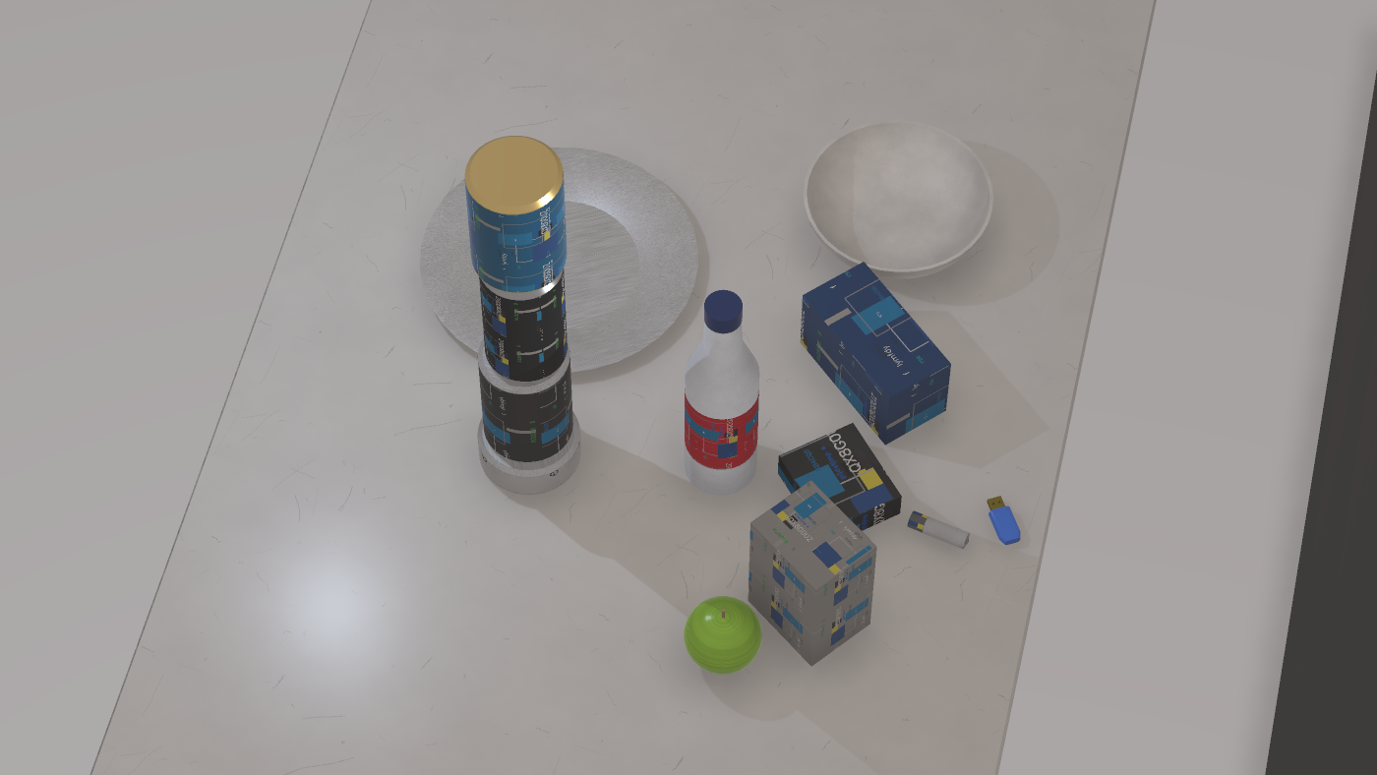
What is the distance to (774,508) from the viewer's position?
283.3 cm

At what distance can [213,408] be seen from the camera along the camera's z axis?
398.6 centimetres

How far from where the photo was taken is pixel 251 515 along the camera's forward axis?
9.752 ft

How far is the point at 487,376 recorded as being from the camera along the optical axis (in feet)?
9.444

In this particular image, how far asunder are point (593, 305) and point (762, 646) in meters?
0.362

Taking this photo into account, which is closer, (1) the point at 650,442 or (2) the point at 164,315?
(1) the point at 650,442

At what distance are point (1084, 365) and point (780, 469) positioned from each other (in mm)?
1102

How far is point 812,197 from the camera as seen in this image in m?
3.115

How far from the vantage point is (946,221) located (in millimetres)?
3135

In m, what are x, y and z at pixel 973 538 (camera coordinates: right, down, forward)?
(0.234, 0.124, 2.962)

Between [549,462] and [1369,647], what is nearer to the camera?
[1369,647]

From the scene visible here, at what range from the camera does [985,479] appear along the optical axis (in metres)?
2.994

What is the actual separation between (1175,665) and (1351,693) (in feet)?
3.516

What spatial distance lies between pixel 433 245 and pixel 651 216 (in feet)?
0.627

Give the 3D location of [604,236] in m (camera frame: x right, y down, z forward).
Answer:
(-0.073, -0.131, 3.127)

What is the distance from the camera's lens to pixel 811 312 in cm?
301.1
